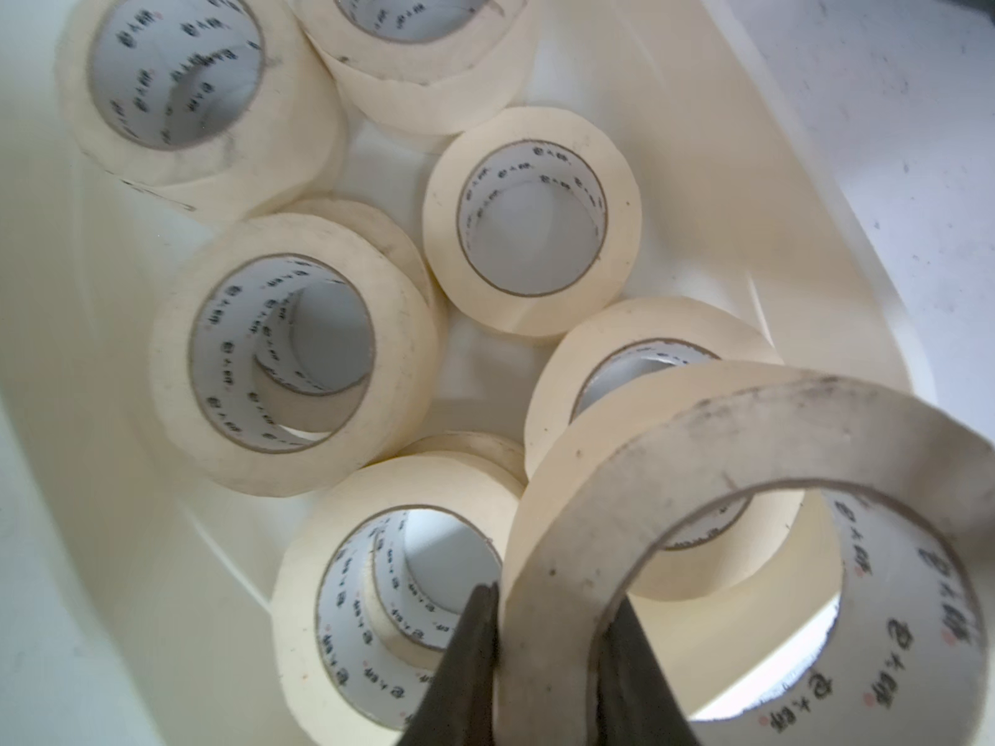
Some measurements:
- What is the distance between the camera and the tape roll located at (242, 275)? Round it.
- Roughly 18 cm.
- How much jaw opening does the tape roll located at (242, 275) require? Round it.
- 11 cm
